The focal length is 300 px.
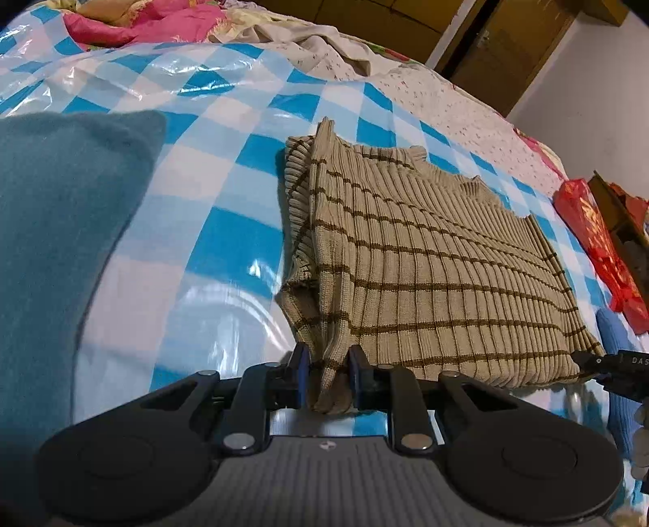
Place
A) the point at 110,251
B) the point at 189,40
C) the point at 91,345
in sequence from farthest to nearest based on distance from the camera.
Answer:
the point at 189,40
the point at 110,251
the point at 91,345

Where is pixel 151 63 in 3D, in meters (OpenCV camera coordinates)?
(-0.205, -0.254, 0.240)

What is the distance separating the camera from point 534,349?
0.629 ft

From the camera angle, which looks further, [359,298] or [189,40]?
[189,40]

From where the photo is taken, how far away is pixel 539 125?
6.561ft

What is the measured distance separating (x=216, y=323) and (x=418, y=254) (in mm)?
138

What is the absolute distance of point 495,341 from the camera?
0.594 feet

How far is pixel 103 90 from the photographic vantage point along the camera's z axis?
0.208 meters

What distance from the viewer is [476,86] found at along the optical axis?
82.31 inches

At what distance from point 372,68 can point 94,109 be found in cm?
58.0

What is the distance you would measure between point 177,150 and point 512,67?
10.172 ft

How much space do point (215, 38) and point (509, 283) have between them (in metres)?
0.680

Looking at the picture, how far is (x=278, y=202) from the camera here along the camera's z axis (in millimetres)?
217

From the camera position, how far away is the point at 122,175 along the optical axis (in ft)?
0.452

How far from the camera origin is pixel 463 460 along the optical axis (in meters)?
0.049

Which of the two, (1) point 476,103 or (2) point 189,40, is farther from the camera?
(1) point 476,103

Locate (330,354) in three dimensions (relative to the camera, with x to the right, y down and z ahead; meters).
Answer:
(0.002, 0.036, 0.139)
